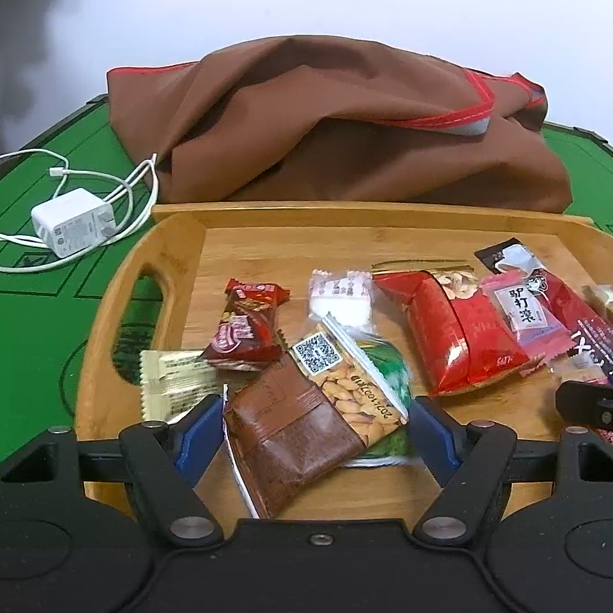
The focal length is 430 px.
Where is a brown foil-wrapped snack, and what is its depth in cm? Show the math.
Position in the image: (286, 430)
Edge pixels: (237, 465), (328, 399)
Size in the image = √((328 − 237)² + (465 − 399)²) = 112 px
True size ≈ 4.2 cm
Depth = focal length × true size / size in the image = 430 × 4.2 / 112 = 16.1 cm
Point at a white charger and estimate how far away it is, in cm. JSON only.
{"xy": [75, 221], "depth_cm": 28.4}
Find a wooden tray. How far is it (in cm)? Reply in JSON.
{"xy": [196, 246], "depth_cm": 28.7}
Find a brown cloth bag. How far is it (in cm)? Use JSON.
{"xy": [299, 117], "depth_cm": 26.8}
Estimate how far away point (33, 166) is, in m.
0.44
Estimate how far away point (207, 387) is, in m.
0.18
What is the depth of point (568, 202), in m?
0.33
